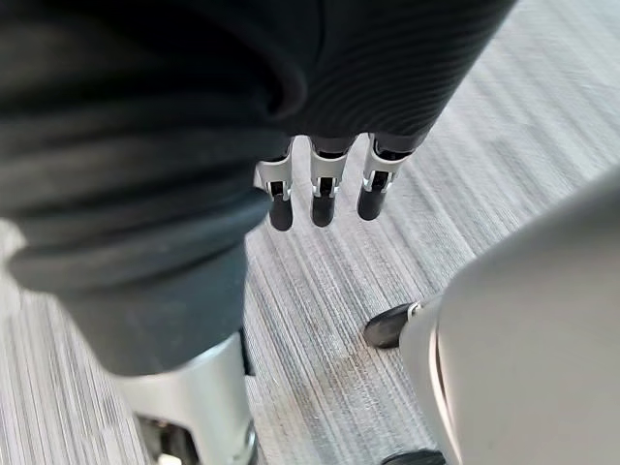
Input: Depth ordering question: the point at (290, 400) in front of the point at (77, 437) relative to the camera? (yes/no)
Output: Yes
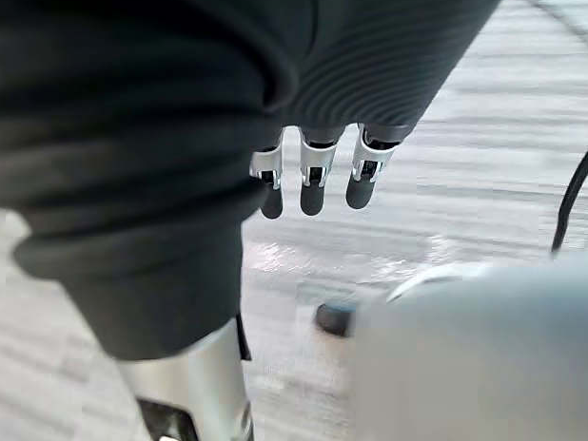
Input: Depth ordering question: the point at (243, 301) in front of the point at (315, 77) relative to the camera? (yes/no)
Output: No
